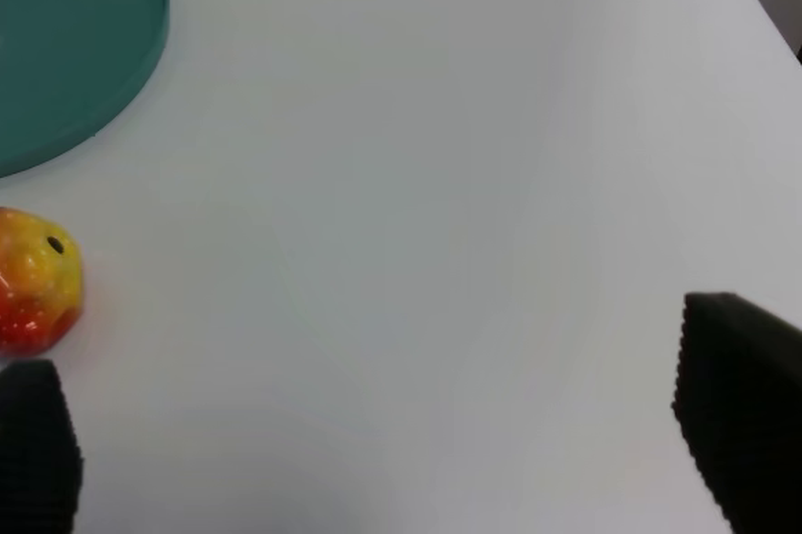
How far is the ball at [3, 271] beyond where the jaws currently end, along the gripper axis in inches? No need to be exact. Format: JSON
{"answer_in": 10}
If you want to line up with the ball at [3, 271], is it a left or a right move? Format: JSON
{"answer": "left"}
